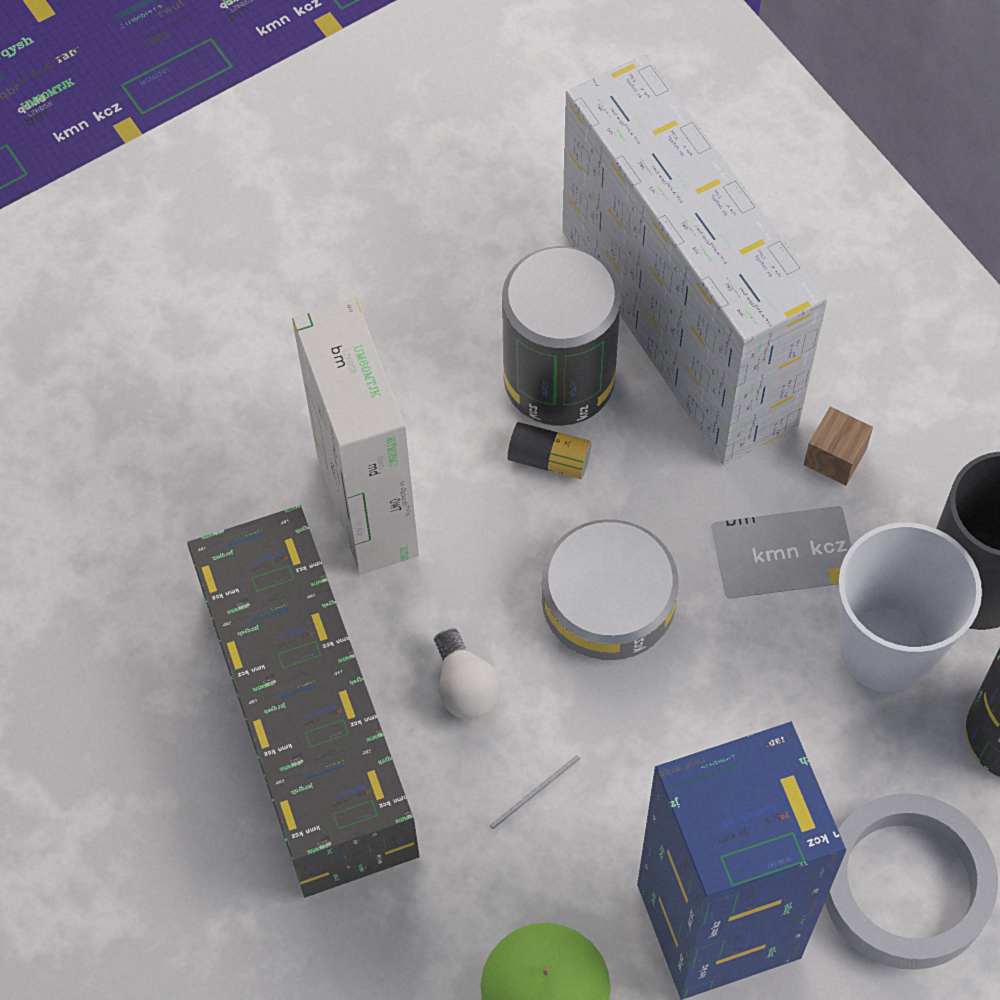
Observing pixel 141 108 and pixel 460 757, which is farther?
pixel 141 108

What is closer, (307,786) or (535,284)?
(307,786)

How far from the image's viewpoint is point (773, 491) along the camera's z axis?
4.755ft

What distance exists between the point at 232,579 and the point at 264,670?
2.48 inches

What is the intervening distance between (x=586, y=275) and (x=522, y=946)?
1.369 ft

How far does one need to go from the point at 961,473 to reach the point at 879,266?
24.0 cm

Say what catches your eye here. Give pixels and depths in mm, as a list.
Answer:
- box (737,859): 1122 mm
- battery (549,450): 1437 mm

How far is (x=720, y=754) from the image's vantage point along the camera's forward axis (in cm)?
114.7

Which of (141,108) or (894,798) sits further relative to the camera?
(141,108)

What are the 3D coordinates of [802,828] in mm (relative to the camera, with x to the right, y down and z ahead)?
(153, 166, 1129)

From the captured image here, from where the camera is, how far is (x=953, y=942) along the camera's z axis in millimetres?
1291

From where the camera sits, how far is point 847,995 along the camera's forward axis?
51.29 inches

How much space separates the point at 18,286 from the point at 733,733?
57.4cm

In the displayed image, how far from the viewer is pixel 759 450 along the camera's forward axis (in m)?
1.46

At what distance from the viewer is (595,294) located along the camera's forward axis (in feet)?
4.56

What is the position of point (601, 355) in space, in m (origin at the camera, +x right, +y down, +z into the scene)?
(0.064, -0.091, 1.405)

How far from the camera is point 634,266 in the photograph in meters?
1.43

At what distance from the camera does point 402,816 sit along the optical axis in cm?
127.8
